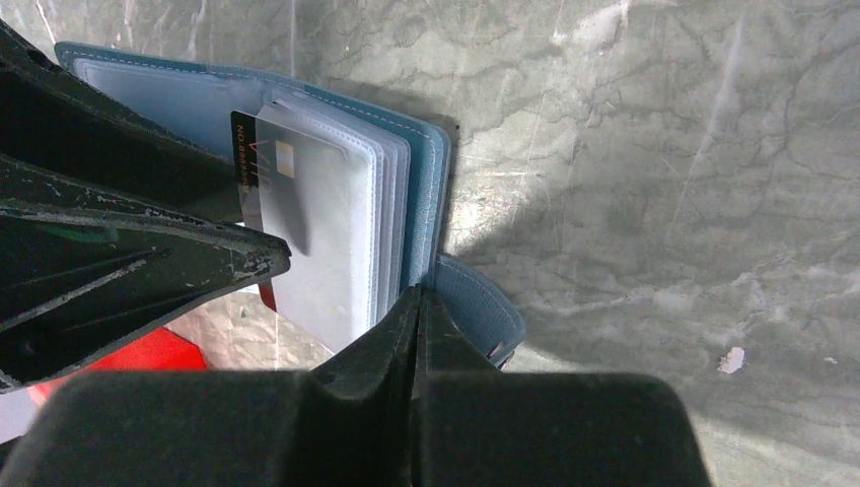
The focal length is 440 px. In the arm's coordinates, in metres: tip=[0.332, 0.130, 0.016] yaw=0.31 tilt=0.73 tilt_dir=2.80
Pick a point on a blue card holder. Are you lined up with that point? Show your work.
Blue card holder: at (184, 93)
Spot straight below the gripper: (431, 289)
Offset right in the picture: about -0.091 m
Offset up in the picture: about 0.062 m
Picture right, in the arm's axes = (cos(yaw), sin(yaw)) = (cos(0.31), sin(0.31)) = (0.952, 0.305)
Picture up, in the arm's axes = (-sin(yaw), cos(yaw)) = (-0.305, 0.952)
Move = offset right * picture right + offset up * picture up = -0.091 * (0.952, 0.305) + 0.062 * (-0.305, 0.952) = (-0.106, 0.031) m
Target = tip + move = (0.332, 0.130) + (-0.106, 0.031) = (0.226, 0.161) m
Length of the move = sqrt((-0.106)^2 + 0.031^2) = 0.110 m
Lined up (within 0.02 m)? 0.110 >= 0.02, so no
